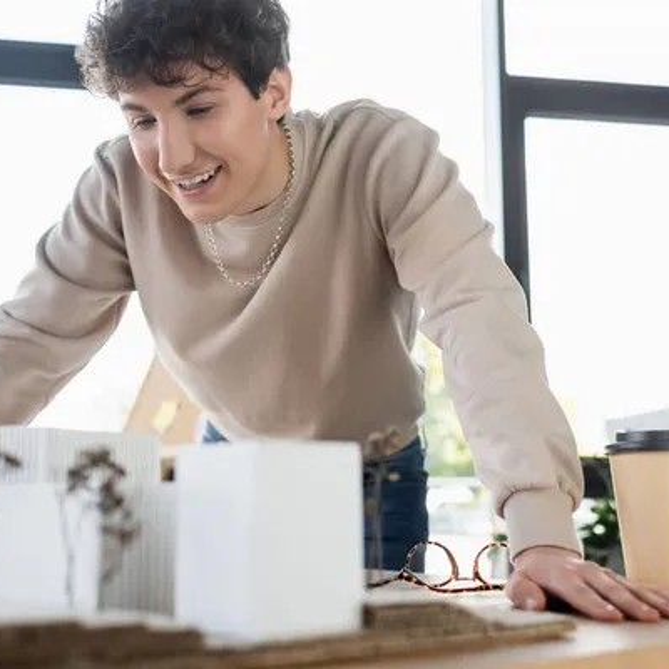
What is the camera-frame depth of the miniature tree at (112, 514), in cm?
57.2
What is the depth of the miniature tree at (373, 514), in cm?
66.5
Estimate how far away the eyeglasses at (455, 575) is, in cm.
100.2
